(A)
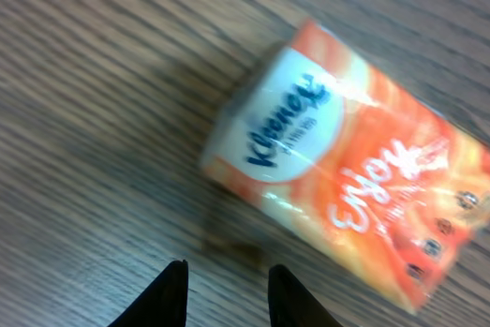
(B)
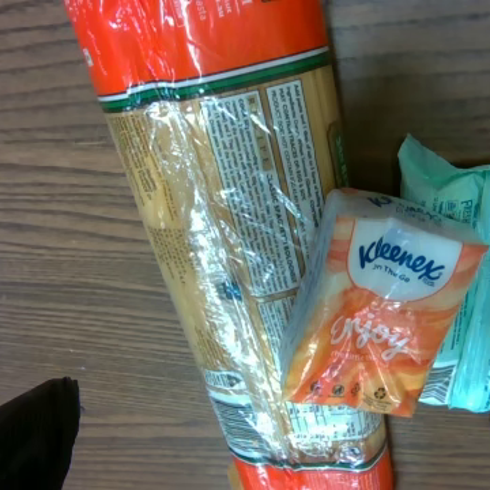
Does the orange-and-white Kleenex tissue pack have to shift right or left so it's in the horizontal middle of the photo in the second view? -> left
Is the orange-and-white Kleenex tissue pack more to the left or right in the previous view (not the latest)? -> right
